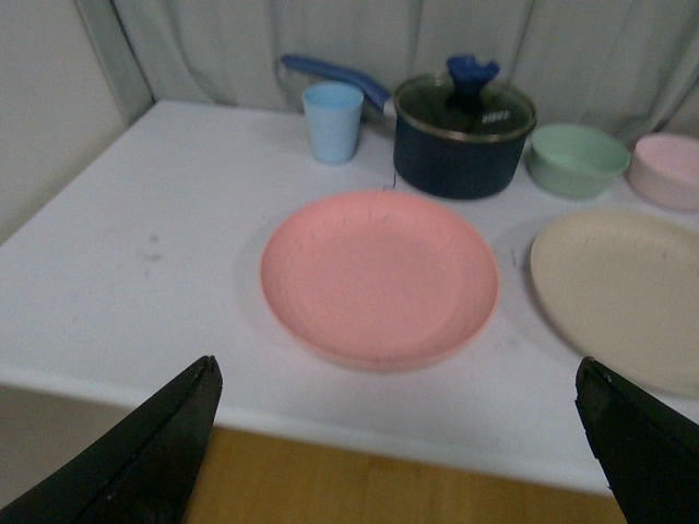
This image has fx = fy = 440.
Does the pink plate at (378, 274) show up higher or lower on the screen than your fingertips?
higher
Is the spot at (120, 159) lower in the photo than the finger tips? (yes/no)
no
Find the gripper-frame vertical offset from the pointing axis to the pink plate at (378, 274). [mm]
down by 160 mm
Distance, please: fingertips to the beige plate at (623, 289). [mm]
423 mm
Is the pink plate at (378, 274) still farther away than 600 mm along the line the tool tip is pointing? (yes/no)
no
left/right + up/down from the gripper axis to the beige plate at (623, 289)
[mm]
right by 265 mm, down by 165 mm
